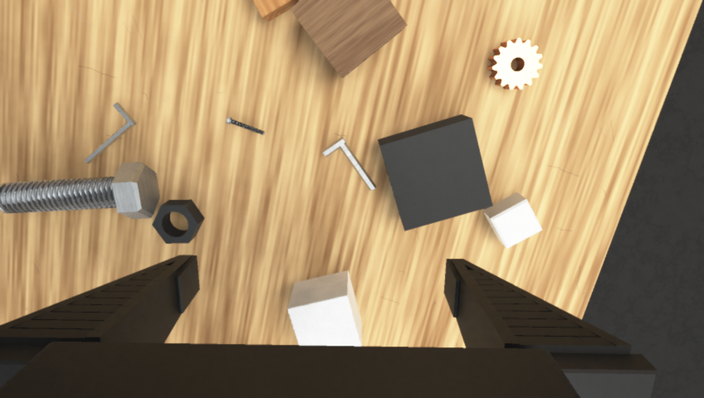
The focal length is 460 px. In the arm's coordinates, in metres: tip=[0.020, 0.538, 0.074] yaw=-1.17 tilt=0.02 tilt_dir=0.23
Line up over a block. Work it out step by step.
Block: pixel (436, 172)
Going straight down, the gripper lands at: (338, 172)
Error right in the picture ~ 0.058 m
Error up in the picture ~ 0.007 m
Picture right, in the arm's axes = (cos(yaw), sin(yaw)) = (cos(-1.17), sin(-1.17)) = (0.390, -0.921)
Picture up, in the arm's axes = (-sin(yaw), cos(yaw)) = (0.921, 0.390)
Move = error right * picture right + error up * picture up = 0.058 * (0.390, -0.921) + 0.007 * (0.921, 0.390) = (0.029, -0.051) m
Goal = tip + move = (0.020, 0.538) + (0.029, -0.051) = (0.049, 0.487) m
Length of the move = sqrt(0.029**2 + (-0.051)**2) = 0.059 m
Lined up already (within 0.02 m)? 0.059 >= 0.02, so no
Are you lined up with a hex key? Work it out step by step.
Hex key: pixel (351, 159)
Going straight down, the gripper lands at: (338, 172)
Error right in the picture ~ 0.008 m
Error up in the picture ~ 0.009 m
Picture right, in the arm's axes = (cos(yaw), sin(yaw)) = (cos(-1.17), sin(-1.17)) = (0.390, -0.921)
Picture up, in the arm's axes = (-sin(yaw), cos(yaw)) = (0.921, 0.390)
Move = error right * picture right + error up * picture up = 0.008 * (0.390, -0.921) + 0.009 * (0.921, 0.390) = (0.011, -0.004) m
Goal = tip + move = (0.020, 0.538) + (0.011, -0.004) = (0.031, 0.534) m
Length of the move = sqrt(0.011**2 + (-0.004)**2) = 0.012 m
Lined up (within 0.02 m)? 0.012 < 0.02, so yes
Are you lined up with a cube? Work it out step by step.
Cube: pixel (325, 311)
Going straight down, the gripper lands at: (338, 172)
Error right in the picture ~ -0.006 m
Error up in the picture ~ -0.079 m
Picture right, in the arm's axes = (cos(yaw), sin(yaw)) = (cos(-1.17), sin(-1.17)) = (0.390, -0.921)
Picture up, in the arm's axes = (-sin(yaw), cos(yaw)) = (0.921, 0.390)
Move = error right * picture right + error up * picture up = -0.006 * (0.390, -0.921) + (-0.079) * (0.921, 0.390) = (-0.075, -0.025) m
Goal = tip + move = (0.020, 0.538) + (-0.075, -0.025) = (-0.055, 0.513) m
Length of the move = sqrt((-0.075)**2 + (-0.025)**2) = 0.079 m
Lined up (within 0.02 m)? 0.079 >= 0.02, so no
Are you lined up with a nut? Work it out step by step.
Nut: pixel (168, 226)
Going straight down, the gripper lands at: (338, 172)
Error right in the picture ~ -0.111 m
Error up in the picture ~ -0.036 m
Picture right, in the arm's axes = (cos(yaw), sin(yaw)) = (cos(-1.17), sin(-1.17)) = (0.390, -0.921)
Picture up, in the arm's axes = (-sin(yaw), cos(yaw)) = (0.921, 0.390)
Move = error right * picture right + error up * picture up = -0.111 * (0.390, -0.921) + (-0.036) * (0.921, 0.390) = (-0.076, 0.088) m
Goal = tip + move = (0.020, 0.538) + (-0.076, 0.088) = (-0.056, 0.626) m
Length of the move = sqrt((-0.076)**2 + 0.088**2) = 0.116 m
Lined up (within 0.02 m)? 0.116 >= 0.02, so no
